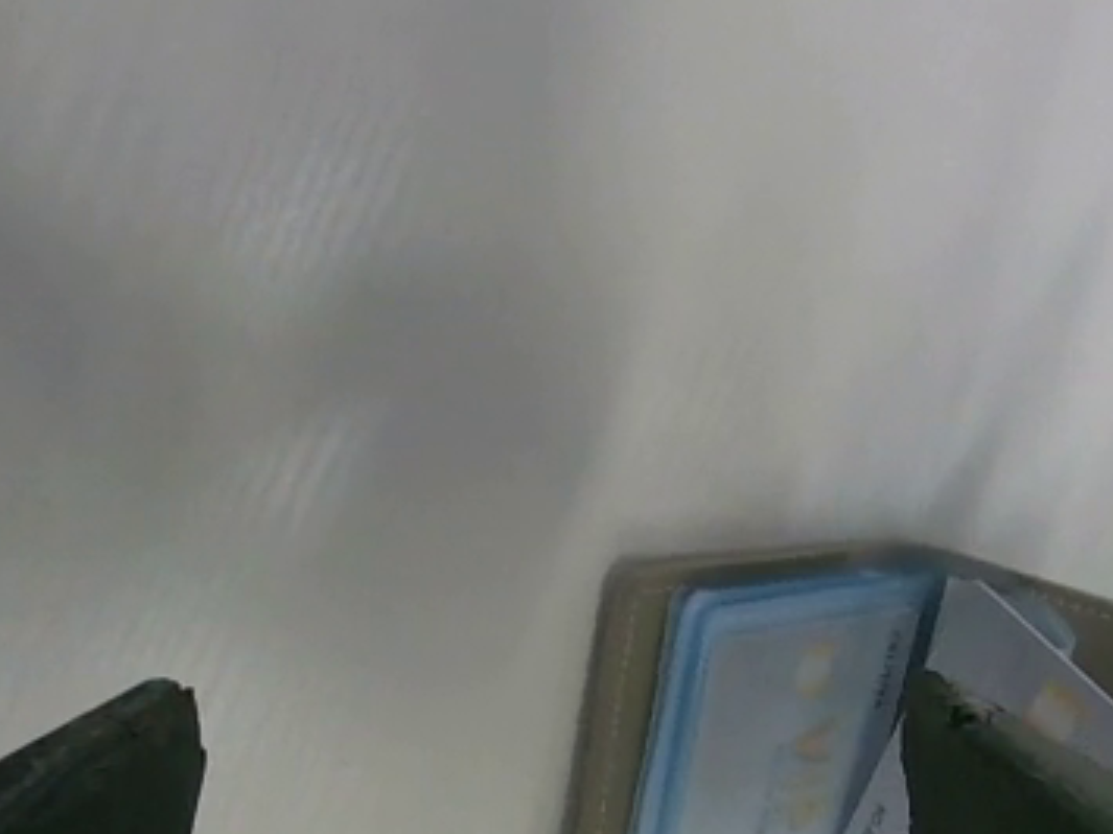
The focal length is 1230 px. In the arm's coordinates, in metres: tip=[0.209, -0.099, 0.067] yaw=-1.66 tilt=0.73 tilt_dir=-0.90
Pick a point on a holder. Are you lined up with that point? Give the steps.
Holder: pixel (622, 801)
Where the gripper would land if it went straight down: (354, 558)
Error right in the picture ≈ 0.052 m
Error up in the picture ≈ -0.063 m
Picture right, in the arm's axes = (cos(yaw), sin(yaw)) = (cos(-1.66), sin(-1.66)) = (-0.089, -0.996)
Picture up, in the arm's axes = (-sin(yaw), cos(yaw)) = (0.996, -0.089)
Move = error right × picture right + error up × picture up = 0.052 × (-0.089, -0.996) + (-0.063) × (0.996, -0.089) = (-0.067, -0.046) m
Target = tip + move = (0.209, -0.099) + (-0.067, -0.046) = (0.142, -0.145) m
Length of the move = √((-0.067)² + (-0.046)²) = 0.081 m
Lined up (within 0.02 m)? 0.081 ≥ 0.02, so no
